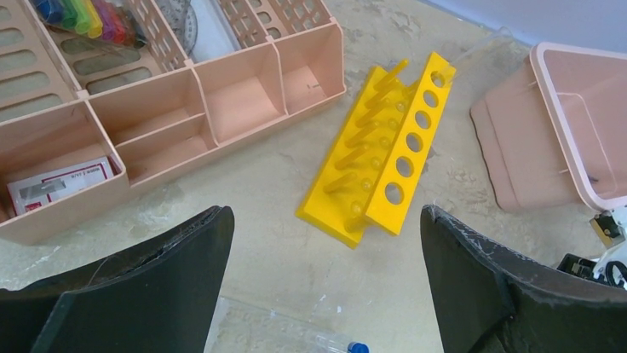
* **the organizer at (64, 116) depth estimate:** 26.3 centimetres
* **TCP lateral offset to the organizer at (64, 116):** 19.6 centimetres left
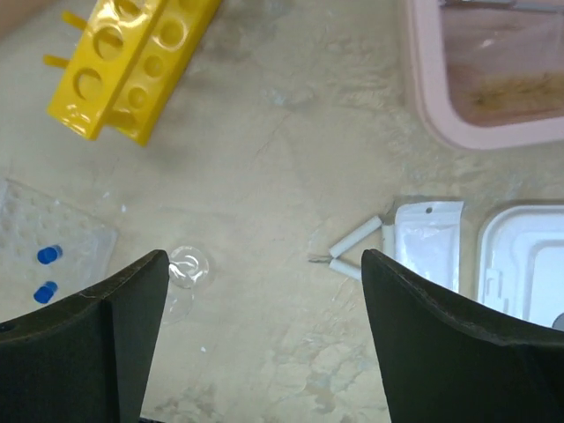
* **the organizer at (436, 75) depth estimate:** 19.1 centimetres
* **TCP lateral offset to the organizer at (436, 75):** 8.6 centimetres right
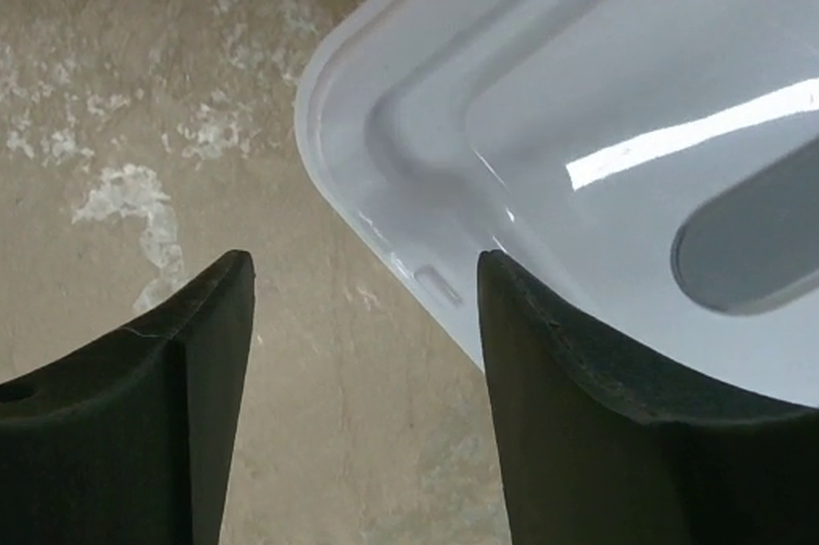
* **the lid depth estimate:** 16.4 centimetres
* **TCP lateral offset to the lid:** 7.4 centimetres right
